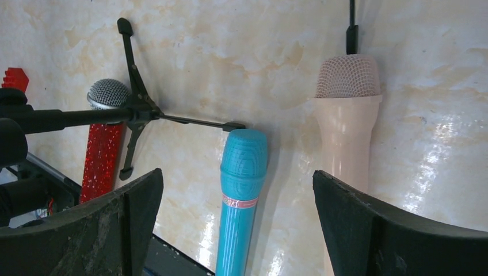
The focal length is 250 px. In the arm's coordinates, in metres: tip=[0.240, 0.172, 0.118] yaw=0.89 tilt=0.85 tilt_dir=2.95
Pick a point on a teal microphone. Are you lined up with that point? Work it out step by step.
Teal microphone: at (241, 172)
Going straight down, the gripper lands at: (291, 147)
Offset right in the image ≈ -0.033 m
Offset up in the image ≈ -0.021 m
Image right, in the arm's axes = (cos(yaw), sin(yaw)) = (cos(0.89), sin(0.89)) = (0.629, 0.777)
Image up, in the arm's axes = (-sin(yaw), cos(yaw)) = (-0.777, 0.629)
Move = offset right × image right + offset up × image up = -0.033 × (0.629, 0.777) + (-0.021) × (-0.777, 0.629) = (-0.004, -0.039) m
New position = tip + move = (0.240, 0.172) + (-0.004, -0.039) = (0.236, 0.133) m
Length of the move = √((-0.004)² + (-0.039)²) = 0.039 m
Lined up (within 0.02 m)? 0.039 ≥ 0.02, so no
